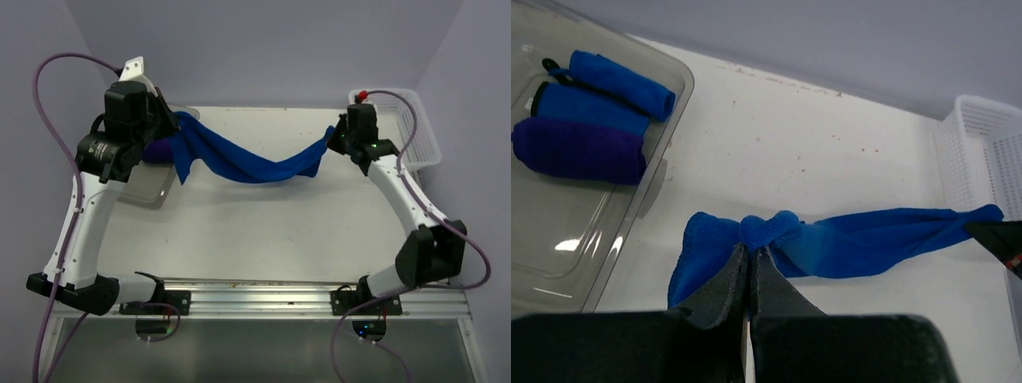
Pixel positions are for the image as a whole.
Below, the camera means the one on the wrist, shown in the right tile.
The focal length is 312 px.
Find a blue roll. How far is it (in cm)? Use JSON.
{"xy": [623, 79], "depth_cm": 48.4}
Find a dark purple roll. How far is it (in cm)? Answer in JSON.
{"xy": [579, 152], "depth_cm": 41.3}
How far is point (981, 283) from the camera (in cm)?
70.0
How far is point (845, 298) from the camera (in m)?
0.574
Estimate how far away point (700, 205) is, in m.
0.528
